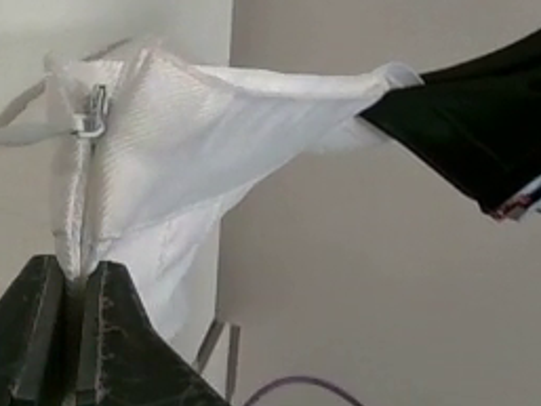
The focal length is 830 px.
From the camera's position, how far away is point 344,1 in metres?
0.858

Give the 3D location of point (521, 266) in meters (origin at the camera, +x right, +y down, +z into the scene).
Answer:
(0.250, 0.064, 0.908)

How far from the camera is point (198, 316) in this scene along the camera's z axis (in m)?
0.815

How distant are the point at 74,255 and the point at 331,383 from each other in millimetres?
883

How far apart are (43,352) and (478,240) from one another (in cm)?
84.4

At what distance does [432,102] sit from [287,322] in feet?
1.933

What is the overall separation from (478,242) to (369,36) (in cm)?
24.2

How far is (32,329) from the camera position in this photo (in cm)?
10.4

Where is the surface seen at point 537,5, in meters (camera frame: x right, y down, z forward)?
(0.245, -0.186, 0.830)

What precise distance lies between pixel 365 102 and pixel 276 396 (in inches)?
26.24

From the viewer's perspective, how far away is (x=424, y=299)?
938 mm

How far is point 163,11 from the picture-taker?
54.1cm

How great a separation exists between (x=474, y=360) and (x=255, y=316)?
238 mm

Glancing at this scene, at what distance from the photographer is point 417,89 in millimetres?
417

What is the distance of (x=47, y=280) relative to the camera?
4.97 inches

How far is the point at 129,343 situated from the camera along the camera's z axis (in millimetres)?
101

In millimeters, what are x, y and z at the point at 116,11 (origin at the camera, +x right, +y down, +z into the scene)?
(-83, -105, 442)

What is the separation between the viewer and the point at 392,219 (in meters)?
0.918
